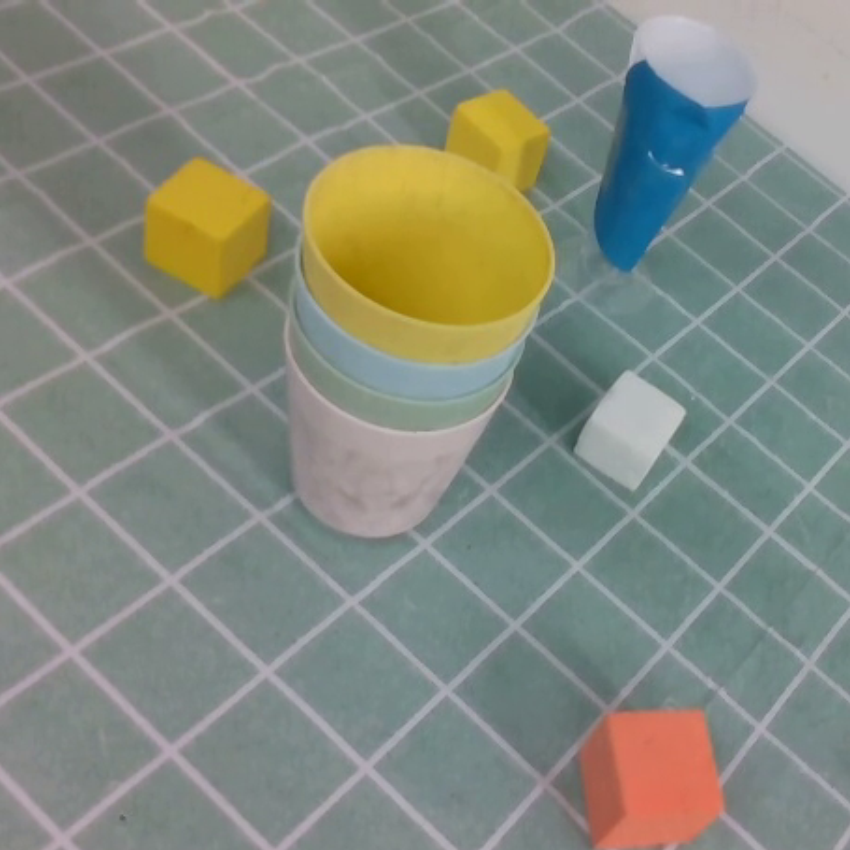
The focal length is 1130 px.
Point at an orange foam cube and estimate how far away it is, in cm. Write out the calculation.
Pixel: (651, 778)
Opposite edges: (582, 786), (716, 769)
Span in pixels = sqrt((716 - 582)^2 + (786 - 769)^2) = 135 px
Actual span: about 5.0 cm
Distance = focal length * actual span / span in pixels = 1130 * 5.0 / 135 = 41.9 cm
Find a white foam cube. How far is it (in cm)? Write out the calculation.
Pixel: (628, 426)
Opposite edges: (601, 471), (657, 387)
Span in pixels = sqrt((657 - 601)^2 + (471 - 387)^2) = 101 px
Actual span: about 4.5 cm
Distance = focal length * actual span / span in pixels = 1130 * 4.5 / 101 = 50.3 cm
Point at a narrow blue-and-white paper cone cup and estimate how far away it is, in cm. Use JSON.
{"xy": [669, 141], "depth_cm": 49.5}
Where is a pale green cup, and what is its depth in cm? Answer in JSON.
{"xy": [378, 402], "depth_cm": 36.7}
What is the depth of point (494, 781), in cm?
41.7
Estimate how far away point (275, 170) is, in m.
0.549
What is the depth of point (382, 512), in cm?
43.6
